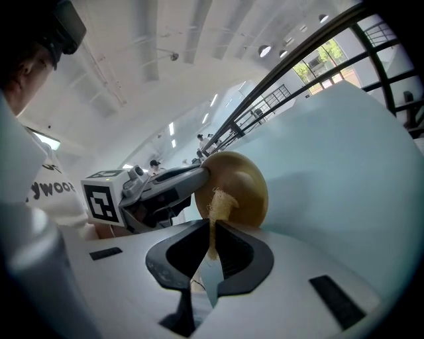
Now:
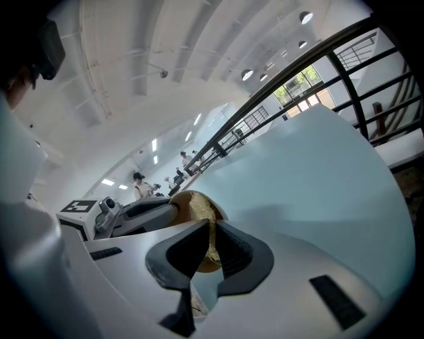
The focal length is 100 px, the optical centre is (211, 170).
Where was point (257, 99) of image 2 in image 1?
[275, 75]
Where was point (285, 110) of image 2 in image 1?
[307, 87]
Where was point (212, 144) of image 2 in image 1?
[230, 124]
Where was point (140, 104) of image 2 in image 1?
[154, 90]
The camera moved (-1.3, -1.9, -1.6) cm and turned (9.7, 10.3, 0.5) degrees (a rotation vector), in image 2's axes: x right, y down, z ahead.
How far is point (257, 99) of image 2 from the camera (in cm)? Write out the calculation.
In image 1: (275, 75)
Lens distortion: too large to triangulate
Depth by eye ≈ 58.7 cm
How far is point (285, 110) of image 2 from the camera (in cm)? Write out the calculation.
In image 1: (307, 87)
Lens distortion: too large to triangulate
Depth by eye ≈ 56.8 cm
